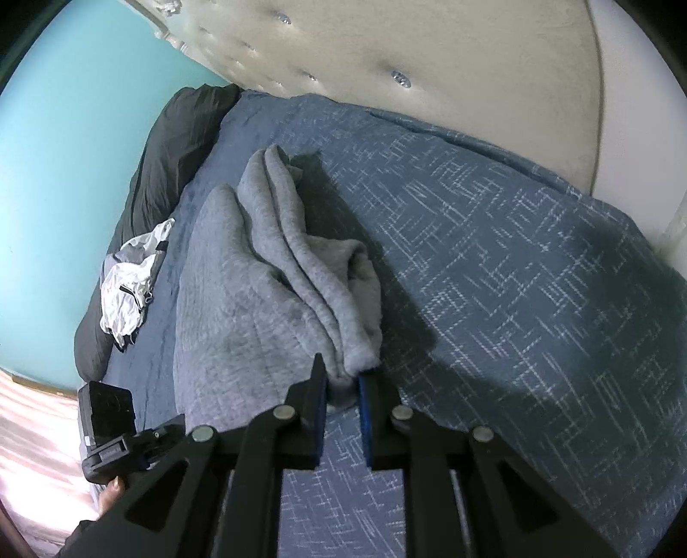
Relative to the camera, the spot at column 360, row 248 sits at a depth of 16 centimetres.
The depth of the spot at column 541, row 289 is 9 centimetres.
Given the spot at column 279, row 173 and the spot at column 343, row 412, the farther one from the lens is the spot at column 279, row 173.
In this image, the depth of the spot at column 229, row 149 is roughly 56 centimetres.
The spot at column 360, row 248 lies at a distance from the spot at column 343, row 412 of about 10 centimetres.
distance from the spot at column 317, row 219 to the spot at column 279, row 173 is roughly 5 centimetres
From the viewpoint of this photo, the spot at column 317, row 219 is 21 centimetres away.
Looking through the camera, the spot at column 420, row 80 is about 13 centimetres away.
